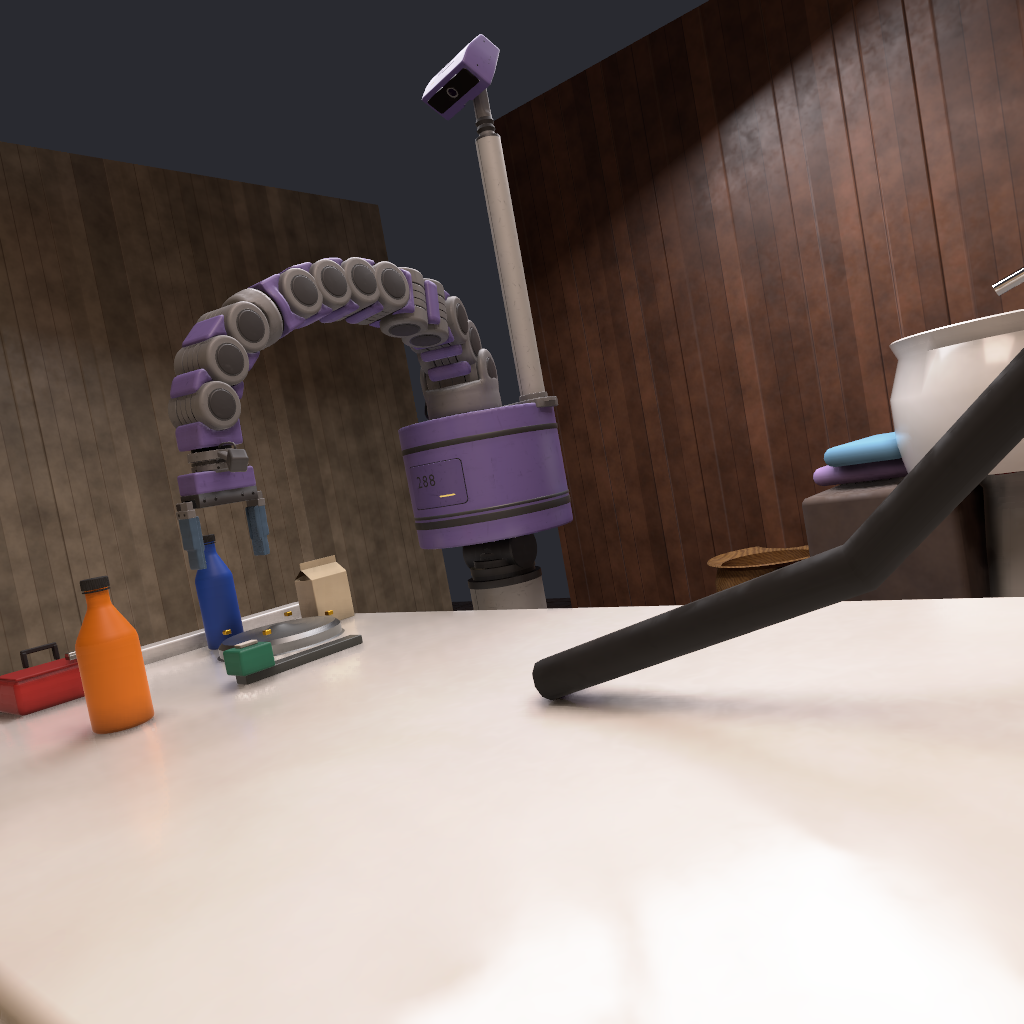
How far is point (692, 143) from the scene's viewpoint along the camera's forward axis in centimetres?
334.5

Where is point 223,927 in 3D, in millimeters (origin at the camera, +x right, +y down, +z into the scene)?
(-178, 257, 500)

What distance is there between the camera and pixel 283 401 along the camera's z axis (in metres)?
4.213

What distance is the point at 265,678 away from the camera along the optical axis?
3.982 ft

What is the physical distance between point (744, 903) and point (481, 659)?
0.679 metres

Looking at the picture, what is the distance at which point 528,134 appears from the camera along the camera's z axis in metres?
3.849

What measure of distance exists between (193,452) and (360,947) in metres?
0.857

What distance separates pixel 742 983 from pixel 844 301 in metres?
3.103

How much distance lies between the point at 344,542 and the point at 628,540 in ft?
5.163

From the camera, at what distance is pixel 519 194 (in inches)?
155.01

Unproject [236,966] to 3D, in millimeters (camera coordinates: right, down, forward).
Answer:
(-155, 255, 454)

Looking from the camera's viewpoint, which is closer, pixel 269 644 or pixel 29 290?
pixel 269 644

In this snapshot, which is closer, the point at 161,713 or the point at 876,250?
the point at 161,713

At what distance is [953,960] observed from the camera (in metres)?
0.357

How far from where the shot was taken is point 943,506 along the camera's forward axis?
595 mm

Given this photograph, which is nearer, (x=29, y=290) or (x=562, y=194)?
(x=29, y=290)

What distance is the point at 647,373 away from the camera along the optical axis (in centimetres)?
364.7

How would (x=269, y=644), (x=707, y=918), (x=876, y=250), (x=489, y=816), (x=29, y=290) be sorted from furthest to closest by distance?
(x=29, y=290) > (x=876, y=250) > (x=269, y=644) > (x=489, y=816) > (x=707, y=918)

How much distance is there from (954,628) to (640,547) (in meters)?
2.976

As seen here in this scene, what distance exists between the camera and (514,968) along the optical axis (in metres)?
0.407

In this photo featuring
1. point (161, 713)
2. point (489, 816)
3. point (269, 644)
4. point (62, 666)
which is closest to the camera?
point (489, 816)

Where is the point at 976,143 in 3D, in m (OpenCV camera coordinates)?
(1.559, -1.237, 2.719)

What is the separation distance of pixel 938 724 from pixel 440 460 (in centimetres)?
113.8
